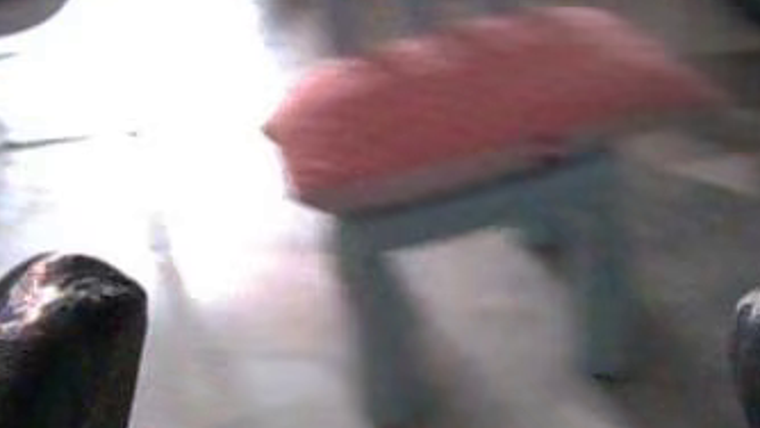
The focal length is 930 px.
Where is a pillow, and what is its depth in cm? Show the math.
Position in the image: (481, 101)
Edges: (282, 154), (659, 50)
Apparent size = √((659 − 282)² + (154 − 50)²) = 391 px
Real size ≈ 39.0 cm
Depth = focal length × real size ÷ apparent size = 930 × 39.0 ÷ 391 = 92.8 cm
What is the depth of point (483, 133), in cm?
87.1
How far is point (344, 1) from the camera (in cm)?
102.9
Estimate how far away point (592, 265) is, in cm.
97.6
